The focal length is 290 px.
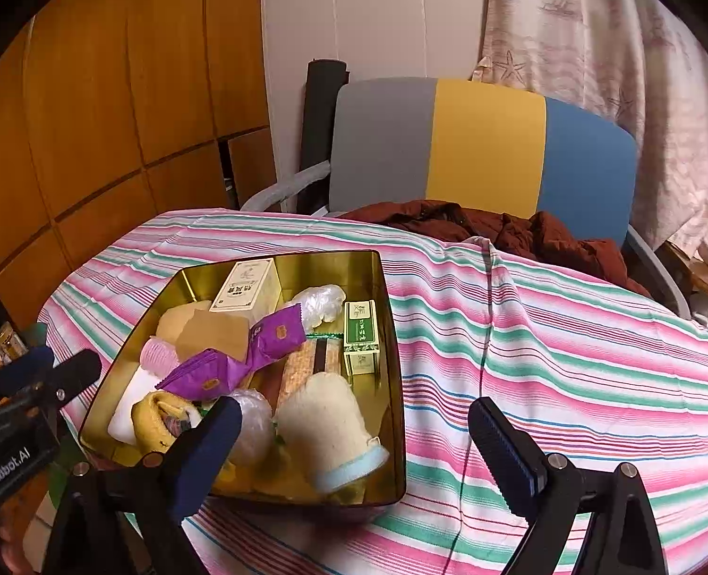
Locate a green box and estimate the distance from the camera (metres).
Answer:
[361, 329], 0.263 metres

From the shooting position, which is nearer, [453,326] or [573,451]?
[573,451]

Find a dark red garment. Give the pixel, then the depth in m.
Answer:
(497, 230), 0.757 m

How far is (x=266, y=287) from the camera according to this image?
31.3 centimetres

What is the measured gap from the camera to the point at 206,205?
1093mm

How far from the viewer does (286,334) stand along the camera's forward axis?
0.807 ft

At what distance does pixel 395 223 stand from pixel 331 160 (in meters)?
0.51

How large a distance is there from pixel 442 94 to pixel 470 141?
19.3 centimetres

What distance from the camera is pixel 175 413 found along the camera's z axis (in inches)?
6.52

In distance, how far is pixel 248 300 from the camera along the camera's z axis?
0.28 metres

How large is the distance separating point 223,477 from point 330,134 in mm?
1189

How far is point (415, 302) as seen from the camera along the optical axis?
0.33 m

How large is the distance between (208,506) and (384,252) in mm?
387

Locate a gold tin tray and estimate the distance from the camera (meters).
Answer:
(393, 353), 0.222 meters

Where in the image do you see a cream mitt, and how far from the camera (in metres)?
(327, 431), 0.161 metres

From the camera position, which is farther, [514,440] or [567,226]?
[567,226]

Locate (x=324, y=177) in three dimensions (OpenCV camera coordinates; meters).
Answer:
(-0.111, -0.416, 1.040)

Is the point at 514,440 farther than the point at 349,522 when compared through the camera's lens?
No

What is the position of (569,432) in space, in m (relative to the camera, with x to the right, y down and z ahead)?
(0.200, 0.127, 0.187)

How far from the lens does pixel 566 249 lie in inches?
19.52

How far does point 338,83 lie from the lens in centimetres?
99.2

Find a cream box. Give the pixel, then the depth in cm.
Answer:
(247,287), 30.0 cm
